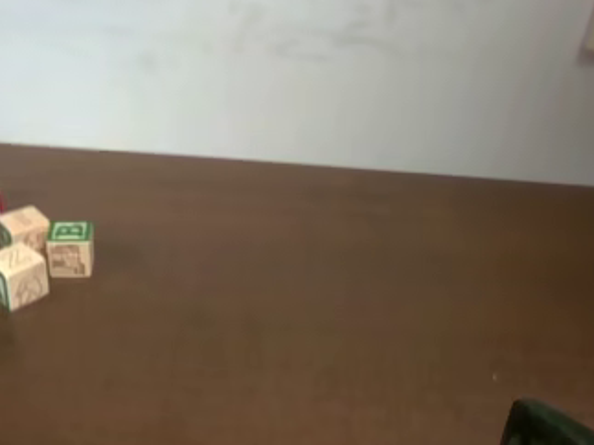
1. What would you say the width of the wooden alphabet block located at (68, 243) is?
1.3 inches
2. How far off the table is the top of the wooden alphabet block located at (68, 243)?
1.2 inches
